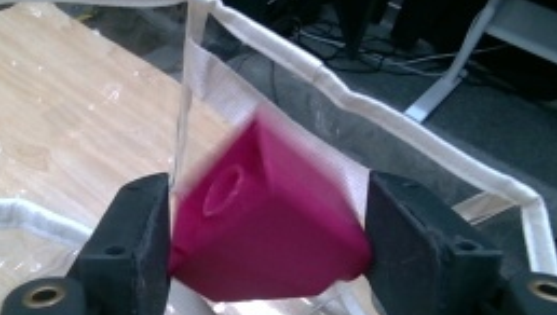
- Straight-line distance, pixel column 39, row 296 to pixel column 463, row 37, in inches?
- 82.0 inches.
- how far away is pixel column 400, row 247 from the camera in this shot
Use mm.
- 86 millimeters.
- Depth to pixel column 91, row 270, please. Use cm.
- 6.5 centimeters.
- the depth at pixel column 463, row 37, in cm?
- 194.2 centimeters.
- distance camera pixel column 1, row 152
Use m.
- 0.385 meters.
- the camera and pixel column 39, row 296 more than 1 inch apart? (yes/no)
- Yes.
